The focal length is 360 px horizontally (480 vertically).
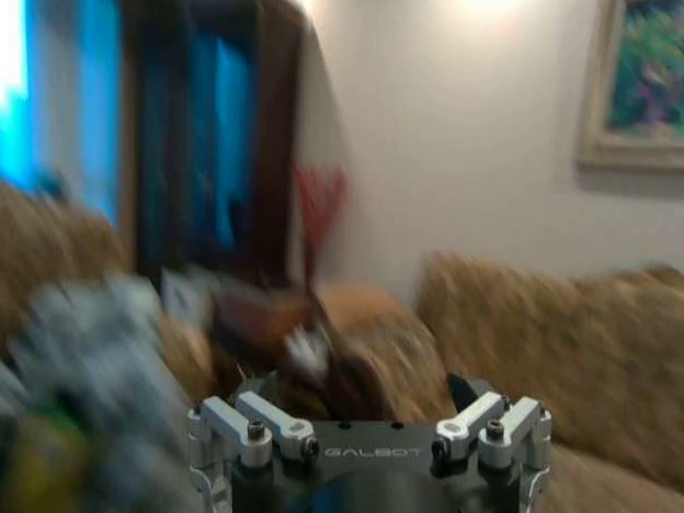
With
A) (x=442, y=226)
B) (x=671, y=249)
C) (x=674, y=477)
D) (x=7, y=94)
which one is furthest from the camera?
(x=7, y=94)

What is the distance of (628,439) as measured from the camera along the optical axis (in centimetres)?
132.1

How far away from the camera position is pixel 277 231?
260.6cm

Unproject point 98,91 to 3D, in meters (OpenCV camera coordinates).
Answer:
(-2.080, -1.053, 3.045)

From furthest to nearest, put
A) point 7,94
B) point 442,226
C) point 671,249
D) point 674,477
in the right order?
point 7,94 → point 442,226 → point 671,249 → point 674,477

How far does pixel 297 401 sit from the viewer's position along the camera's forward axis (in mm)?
1641

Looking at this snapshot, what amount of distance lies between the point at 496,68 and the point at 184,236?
236.3 centimetres

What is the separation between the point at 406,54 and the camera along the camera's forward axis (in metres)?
2.17

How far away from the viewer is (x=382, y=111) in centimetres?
226.5

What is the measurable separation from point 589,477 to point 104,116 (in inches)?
149.68

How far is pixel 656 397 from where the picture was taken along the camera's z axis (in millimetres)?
1304

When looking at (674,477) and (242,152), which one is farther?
(242,152)

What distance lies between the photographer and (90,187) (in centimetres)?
309.6

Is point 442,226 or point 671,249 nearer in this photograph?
point 671,249

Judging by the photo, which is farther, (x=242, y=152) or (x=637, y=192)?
(x=242, y=152)

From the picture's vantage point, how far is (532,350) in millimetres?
1535

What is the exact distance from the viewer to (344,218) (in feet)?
7.96

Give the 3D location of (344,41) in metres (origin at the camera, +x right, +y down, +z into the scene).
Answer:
(0.017, -1.080, 2.400)

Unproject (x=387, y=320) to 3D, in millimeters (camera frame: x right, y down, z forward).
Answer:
(234, 249, 1846)

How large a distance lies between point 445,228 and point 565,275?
62.3 centimetres

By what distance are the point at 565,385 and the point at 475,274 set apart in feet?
1.66

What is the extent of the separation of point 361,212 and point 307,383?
1.03m

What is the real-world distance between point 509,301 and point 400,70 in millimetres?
1229
